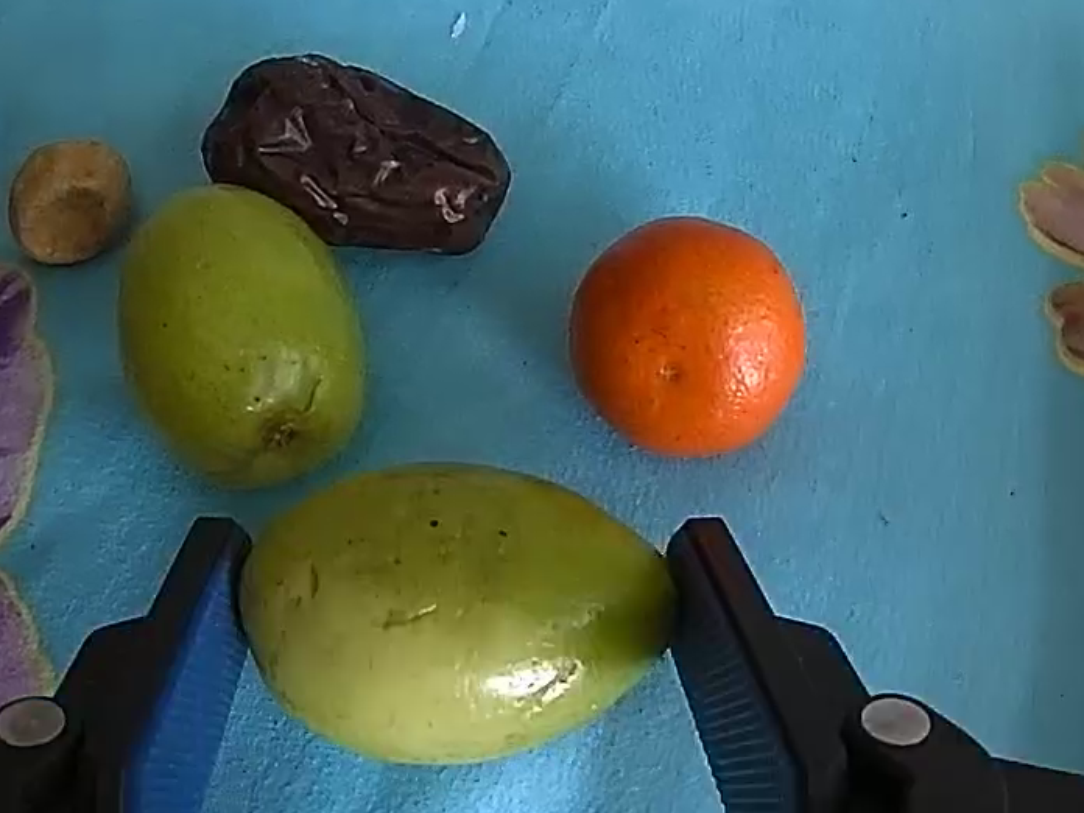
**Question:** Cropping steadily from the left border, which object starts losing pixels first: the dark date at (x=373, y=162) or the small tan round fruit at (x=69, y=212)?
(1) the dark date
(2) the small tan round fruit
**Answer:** (2) the small tan round fruit

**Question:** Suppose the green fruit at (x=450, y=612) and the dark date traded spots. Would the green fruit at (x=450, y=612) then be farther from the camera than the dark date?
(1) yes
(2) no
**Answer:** (1) yes

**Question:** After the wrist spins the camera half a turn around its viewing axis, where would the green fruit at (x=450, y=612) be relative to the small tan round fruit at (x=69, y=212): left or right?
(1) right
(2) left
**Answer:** (2) left

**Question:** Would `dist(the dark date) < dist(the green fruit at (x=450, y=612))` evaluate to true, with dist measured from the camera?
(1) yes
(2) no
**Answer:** (2) no

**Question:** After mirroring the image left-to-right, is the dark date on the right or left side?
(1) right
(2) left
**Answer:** (1) right

